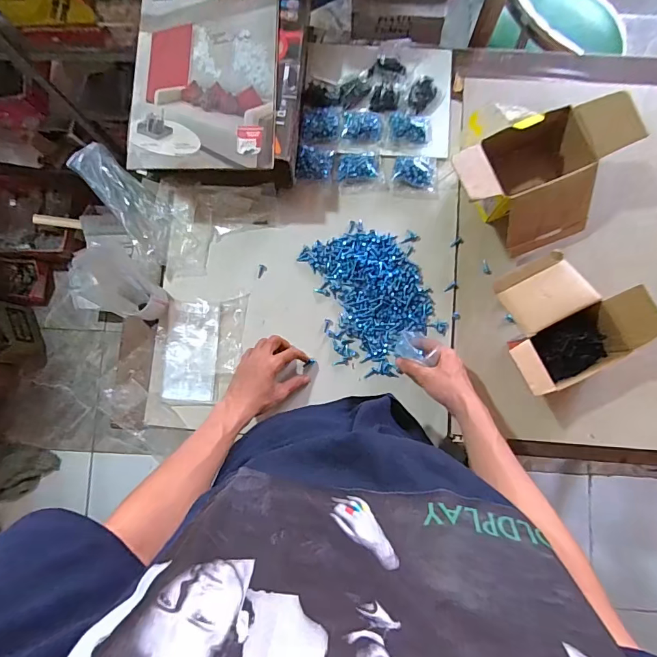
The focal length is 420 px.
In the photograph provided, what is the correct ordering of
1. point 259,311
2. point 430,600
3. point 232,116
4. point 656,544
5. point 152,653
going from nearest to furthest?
1. point 152,653
2. point 430,600
3. point 232,116
4. point 259,311
5. point 656,544

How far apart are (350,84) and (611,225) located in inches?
19.14

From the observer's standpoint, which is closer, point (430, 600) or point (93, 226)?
point (430, 600)

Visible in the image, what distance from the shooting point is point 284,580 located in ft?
0.72

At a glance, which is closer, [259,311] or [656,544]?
[259,311]

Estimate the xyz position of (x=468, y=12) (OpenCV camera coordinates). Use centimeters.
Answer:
(29.9, -67.4, 90.3)

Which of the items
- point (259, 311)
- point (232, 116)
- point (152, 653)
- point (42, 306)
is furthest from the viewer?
point (42, 306)

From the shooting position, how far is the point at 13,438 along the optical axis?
1.45 m

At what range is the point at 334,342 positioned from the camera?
2.204 ft

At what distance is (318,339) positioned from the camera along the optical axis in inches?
26.60

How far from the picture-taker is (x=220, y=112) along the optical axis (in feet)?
2.00

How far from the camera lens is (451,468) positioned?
0.34 metres

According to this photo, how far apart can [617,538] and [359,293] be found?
50.19 inches

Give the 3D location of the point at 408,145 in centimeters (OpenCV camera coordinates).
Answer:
(13.2, -30.2, 69.8)

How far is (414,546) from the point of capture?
27.3 cm

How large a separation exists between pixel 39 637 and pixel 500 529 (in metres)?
0.27

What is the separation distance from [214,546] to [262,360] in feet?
1.25

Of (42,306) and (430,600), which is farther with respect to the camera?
(42,306)

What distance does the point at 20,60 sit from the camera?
3.305ft

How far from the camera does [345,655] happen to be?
18.2 centimetres

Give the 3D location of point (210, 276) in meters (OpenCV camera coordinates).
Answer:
(-0.192, -0.084, 0.690)

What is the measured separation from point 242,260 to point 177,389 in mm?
230

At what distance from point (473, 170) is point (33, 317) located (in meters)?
1.50
